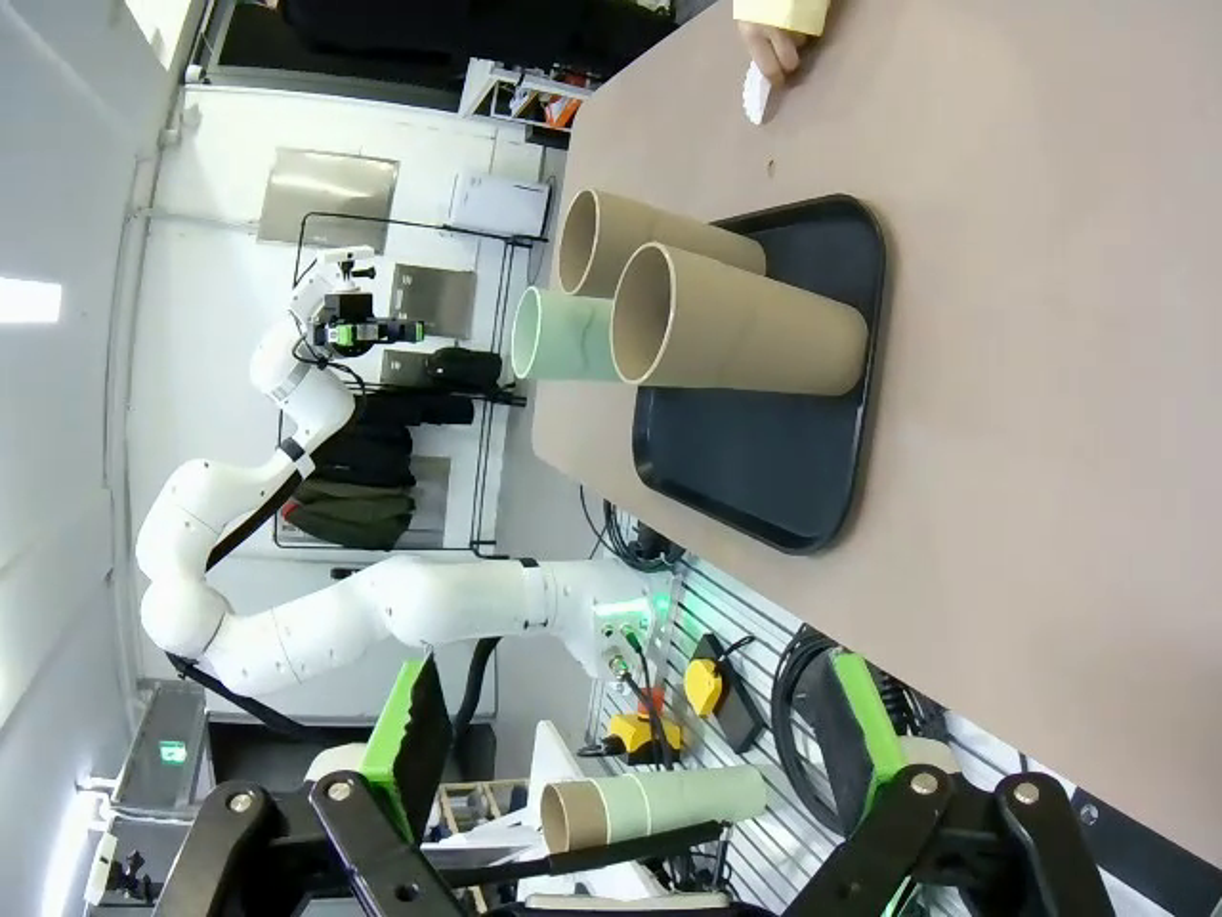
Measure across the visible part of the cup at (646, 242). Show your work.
Real span ≈ 16.2 cm
Endpoints: (560, 242), (755, 242)
Span in pixels = 755 - 560 = 195 px
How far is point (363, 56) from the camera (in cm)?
208.7
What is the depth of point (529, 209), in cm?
398.9
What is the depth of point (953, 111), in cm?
36.5
